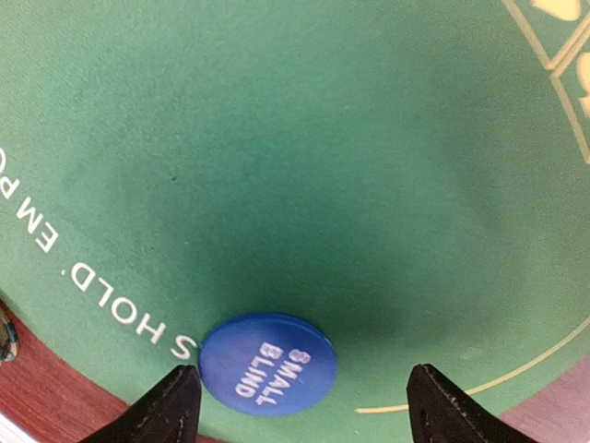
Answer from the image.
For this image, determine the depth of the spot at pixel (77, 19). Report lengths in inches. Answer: 2.5
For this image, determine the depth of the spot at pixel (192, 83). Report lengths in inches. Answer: 2.9
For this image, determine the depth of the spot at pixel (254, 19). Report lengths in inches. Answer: 2.7
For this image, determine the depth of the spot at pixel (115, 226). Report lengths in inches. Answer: 3.2
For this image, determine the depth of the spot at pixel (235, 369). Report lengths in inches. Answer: 3.8
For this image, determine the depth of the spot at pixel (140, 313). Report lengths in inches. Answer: 3.6
